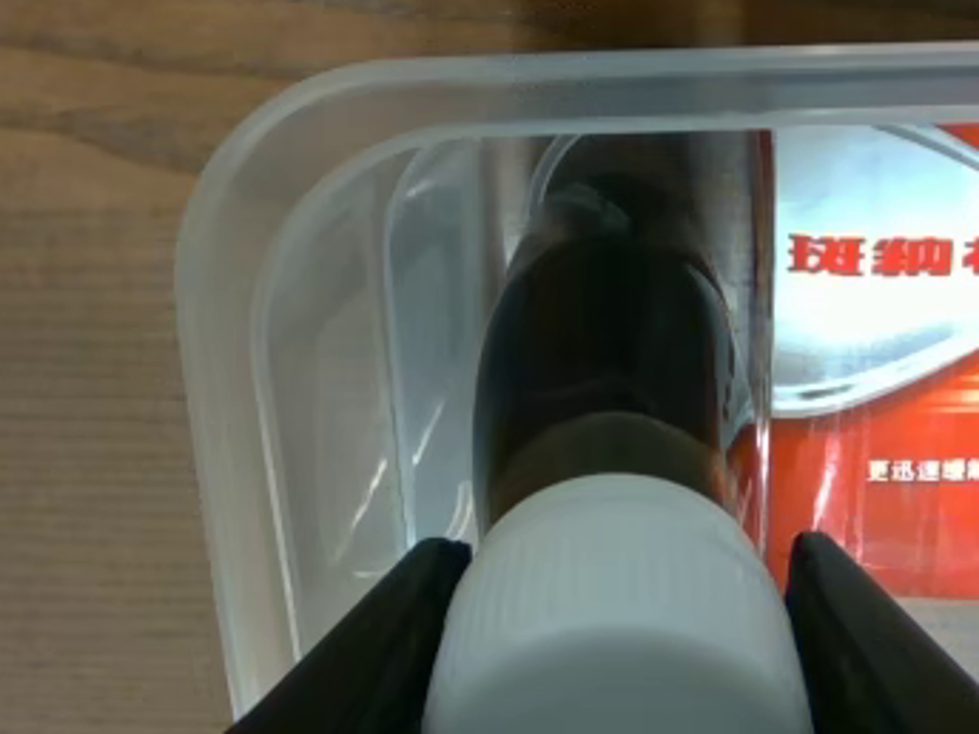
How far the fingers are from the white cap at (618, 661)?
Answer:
0.027m.
